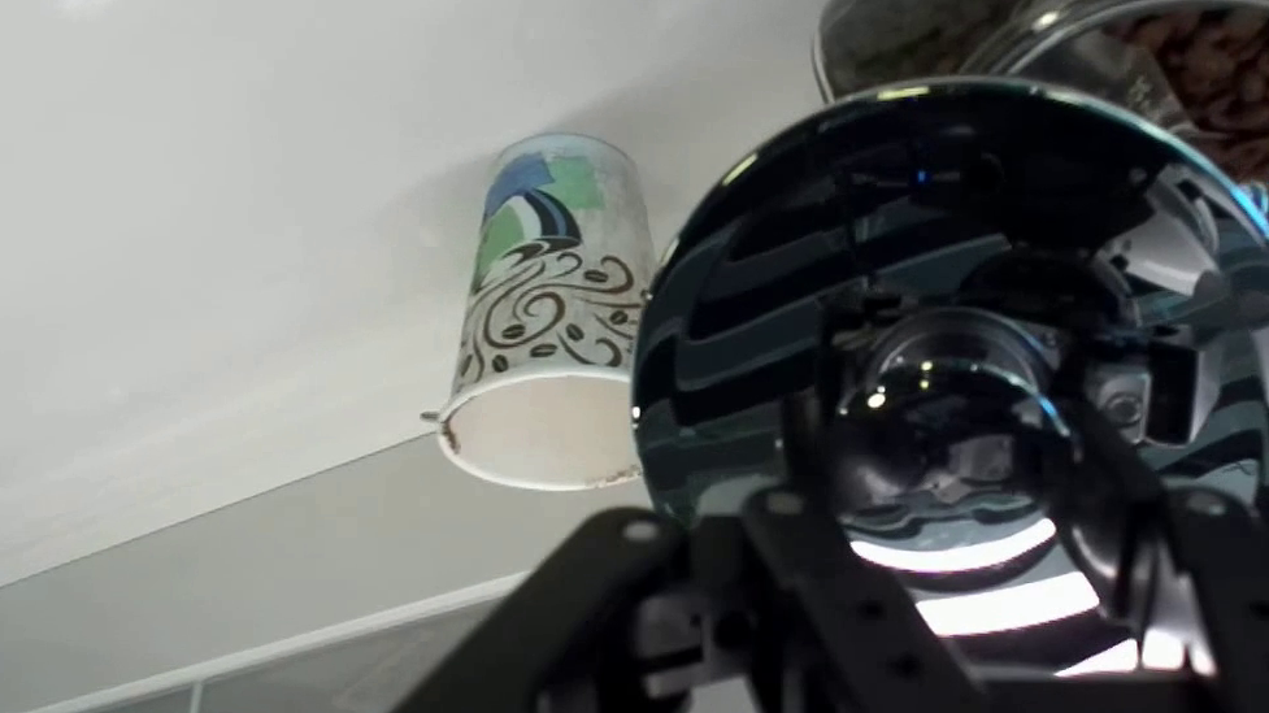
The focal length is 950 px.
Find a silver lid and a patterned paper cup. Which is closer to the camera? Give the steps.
Silver lid: at (752, 285), depth ≈ 18.1 cm
Patterned paper cup: at (551, 272), depth ≈ 32.1 cm
Depths: 18.1 < 32.1
Closer to the camera: silver lid
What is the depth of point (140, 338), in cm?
44.4
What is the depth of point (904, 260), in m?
0.174
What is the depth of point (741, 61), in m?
0.338
